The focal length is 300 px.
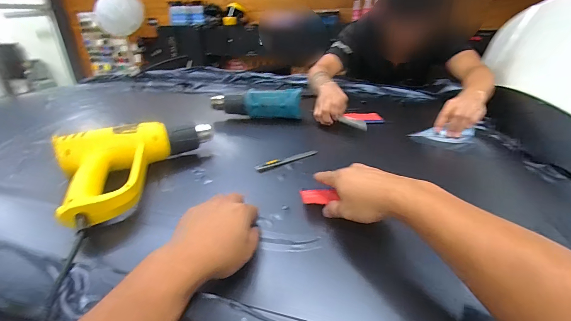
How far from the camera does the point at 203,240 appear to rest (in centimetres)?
28.3

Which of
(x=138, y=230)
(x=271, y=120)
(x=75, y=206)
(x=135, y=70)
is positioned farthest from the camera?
(x=135, y=70)

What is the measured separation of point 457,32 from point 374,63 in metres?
0.283

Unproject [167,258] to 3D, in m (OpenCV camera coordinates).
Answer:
(-0.106, 0.088, 0.267)

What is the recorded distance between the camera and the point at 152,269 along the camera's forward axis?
258 millimetres

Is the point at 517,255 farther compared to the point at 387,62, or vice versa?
the point at 387,62

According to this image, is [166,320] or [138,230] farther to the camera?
[138,230]

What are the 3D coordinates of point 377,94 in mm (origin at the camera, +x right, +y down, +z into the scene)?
(368, -265, 1193)

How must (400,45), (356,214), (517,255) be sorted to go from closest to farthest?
(517,255) → (356,214) → (400,45)

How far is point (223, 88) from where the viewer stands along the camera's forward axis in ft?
3.903

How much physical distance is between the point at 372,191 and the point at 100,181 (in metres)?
0.400

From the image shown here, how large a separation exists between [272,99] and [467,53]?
63.5 cm

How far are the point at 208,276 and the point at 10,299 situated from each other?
201 millimetres

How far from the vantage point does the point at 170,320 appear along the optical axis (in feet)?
0.823

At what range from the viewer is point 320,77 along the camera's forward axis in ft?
2.905

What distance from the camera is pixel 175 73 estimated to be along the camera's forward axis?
1374mm

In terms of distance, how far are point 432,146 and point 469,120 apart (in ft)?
0.306

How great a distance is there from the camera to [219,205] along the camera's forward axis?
0.330m

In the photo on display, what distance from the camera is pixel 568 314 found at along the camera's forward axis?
187 millimetres

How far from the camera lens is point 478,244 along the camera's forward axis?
24.0 centimetres

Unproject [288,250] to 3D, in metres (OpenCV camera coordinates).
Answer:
(0.003, 0.114, 0.378)

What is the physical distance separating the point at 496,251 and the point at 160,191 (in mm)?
443
